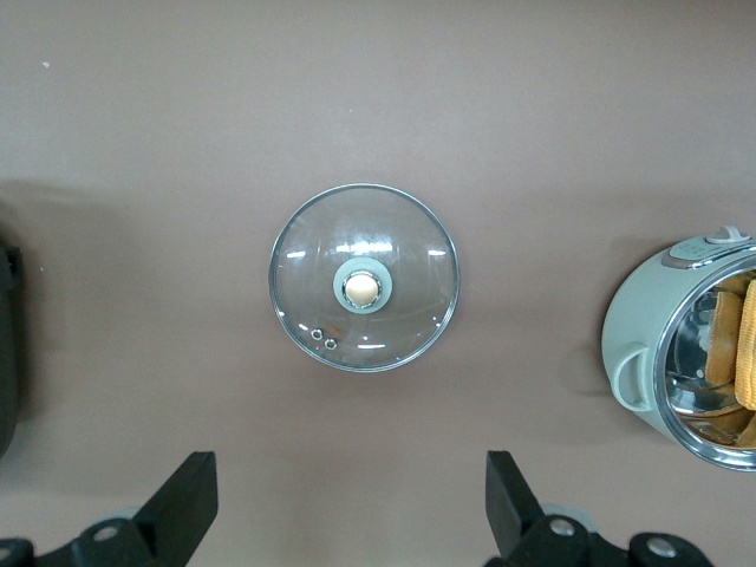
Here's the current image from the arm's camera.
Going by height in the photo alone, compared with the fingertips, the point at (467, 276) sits higher.
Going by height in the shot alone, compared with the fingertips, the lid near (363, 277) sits higher.
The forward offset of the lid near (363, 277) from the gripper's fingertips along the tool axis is 36.7 centimeters.
